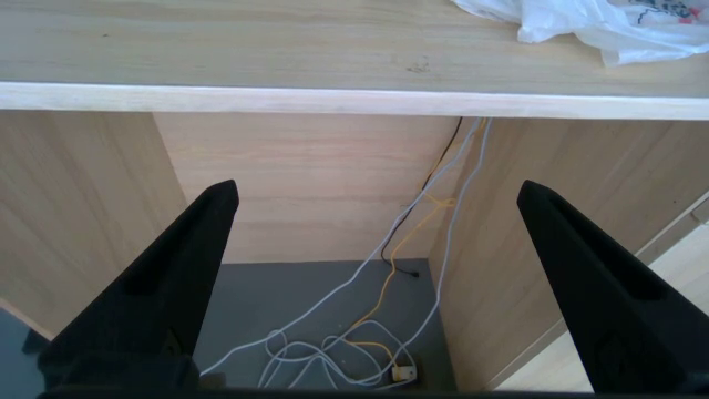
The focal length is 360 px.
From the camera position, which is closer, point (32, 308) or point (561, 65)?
point (561, 65)

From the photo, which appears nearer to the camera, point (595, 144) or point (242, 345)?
point (595, 144)

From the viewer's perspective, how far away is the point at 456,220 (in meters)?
1.00

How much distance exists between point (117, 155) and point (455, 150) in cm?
72.0

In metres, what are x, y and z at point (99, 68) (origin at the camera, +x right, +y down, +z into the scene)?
(-0.171, -0.095, 0.245)

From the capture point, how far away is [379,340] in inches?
42.58

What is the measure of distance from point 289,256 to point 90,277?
25.71 inches

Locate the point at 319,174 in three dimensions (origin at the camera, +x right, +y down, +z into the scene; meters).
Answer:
(-0.083, -0.086, 0.952)

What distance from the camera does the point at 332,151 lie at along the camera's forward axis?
2.950 ft

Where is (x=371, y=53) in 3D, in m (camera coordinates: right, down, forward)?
(0.015, -0.118, 0.278)

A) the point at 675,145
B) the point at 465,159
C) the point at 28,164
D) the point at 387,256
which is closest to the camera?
the point at 675,145

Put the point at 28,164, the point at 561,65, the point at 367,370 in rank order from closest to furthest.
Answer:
the point at 561,65 → the point at 28,164 → the point at 367,370

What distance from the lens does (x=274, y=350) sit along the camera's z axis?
1.05 metres

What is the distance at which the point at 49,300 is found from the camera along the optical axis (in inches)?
19.87

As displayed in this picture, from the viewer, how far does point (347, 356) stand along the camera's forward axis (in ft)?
3.45

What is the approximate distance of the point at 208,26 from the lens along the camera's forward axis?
0.29 metres

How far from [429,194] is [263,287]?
59.1cm

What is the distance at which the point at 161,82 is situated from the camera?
9.34 inches

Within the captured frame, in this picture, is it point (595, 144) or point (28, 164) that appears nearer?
point (28, 164)

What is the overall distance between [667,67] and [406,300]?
959 mm

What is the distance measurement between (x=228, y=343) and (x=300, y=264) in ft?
1.04

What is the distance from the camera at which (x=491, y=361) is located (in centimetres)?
83.5

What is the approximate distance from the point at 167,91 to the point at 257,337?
0.96m
